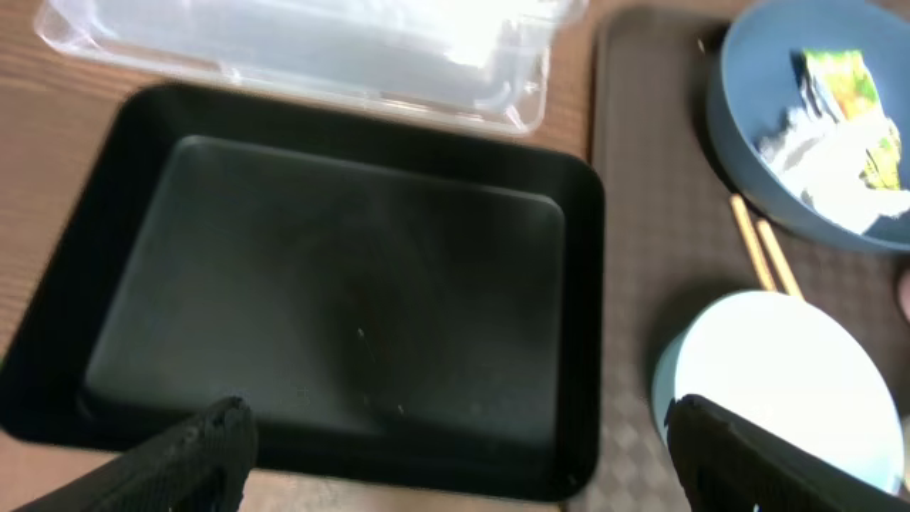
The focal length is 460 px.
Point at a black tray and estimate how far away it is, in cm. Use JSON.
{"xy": [330, 265], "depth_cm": 27.2}
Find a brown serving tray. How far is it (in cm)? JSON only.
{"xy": [677, 258], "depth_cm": 30.5}
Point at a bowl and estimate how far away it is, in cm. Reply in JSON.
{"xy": [785, 26], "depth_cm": 34.8}
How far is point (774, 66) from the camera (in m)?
0.361
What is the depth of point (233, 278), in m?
0.262
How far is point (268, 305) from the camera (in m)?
0.260
